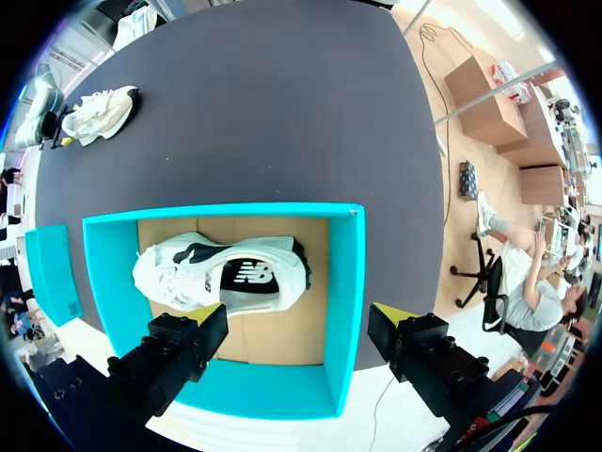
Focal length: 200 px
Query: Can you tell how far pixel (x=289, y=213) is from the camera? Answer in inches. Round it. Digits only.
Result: 8
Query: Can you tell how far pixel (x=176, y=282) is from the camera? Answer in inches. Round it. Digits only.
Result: 8
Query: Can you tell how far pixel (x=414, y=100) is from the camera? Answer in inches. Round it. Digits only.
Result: 12
